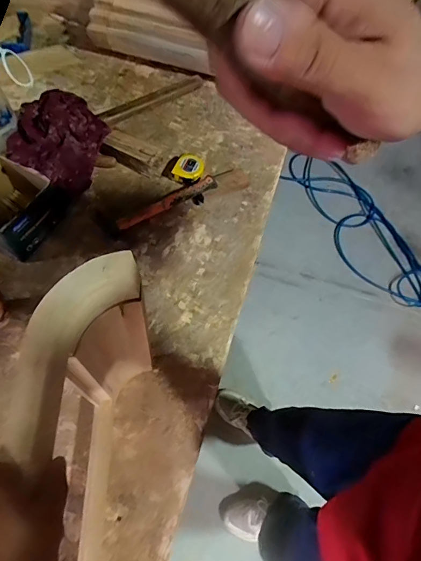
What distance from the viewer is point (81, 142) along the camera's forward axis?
0.82 meters

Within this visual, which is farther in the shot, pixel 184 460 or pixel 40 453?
pixel 184 460

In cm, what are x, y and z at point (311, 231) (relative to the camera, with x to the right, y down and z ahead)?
(45.1, -21.6, 174.1)

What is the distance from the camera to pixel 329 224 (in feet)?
5.92

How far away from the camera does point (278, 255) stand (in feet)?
5.57

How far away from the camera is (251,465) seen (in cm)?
131.2

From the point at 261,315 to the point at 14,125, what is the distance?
1089mm

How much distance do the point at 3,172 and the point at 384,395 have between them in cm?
143.6

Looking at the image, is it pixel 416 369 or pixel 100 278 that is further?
pixel 416 369

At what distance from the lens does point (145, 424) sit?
653 mm

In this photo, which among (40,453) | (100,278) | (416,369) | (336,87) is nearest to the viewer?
(336,87)

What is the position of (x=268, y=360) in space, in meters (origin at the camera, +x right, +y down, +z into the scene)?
(0.220, 0.307, 1.486)

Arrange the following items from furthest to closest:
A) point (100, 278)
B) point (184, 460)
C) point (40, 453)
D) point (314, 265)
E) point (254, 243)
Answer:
point (314, 265) → point (254, 243) → point (184, 460) → point (100, 278) → point (40, 453)

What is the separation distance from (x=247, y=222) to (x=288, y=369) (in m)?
0.81

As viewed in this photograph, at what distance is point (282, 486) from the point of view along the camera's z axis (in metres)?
1.28

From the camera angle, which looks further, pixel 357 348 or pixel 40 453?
pixel 357 348

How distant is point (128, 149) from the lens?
0.85 metres

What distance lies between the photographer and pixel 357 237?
1.83 m

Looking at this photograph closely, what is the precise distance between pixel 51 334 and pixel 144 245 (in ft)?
1.58

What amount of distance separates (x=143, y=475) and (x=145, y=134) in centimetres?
72.9

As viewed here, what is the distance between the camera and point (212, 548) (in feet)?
3.98

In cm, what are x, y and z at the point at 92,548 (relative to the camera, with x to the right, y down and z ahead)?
(-17.0, 38.8, 55.7)

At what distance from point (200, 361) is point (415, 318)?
4.215ft
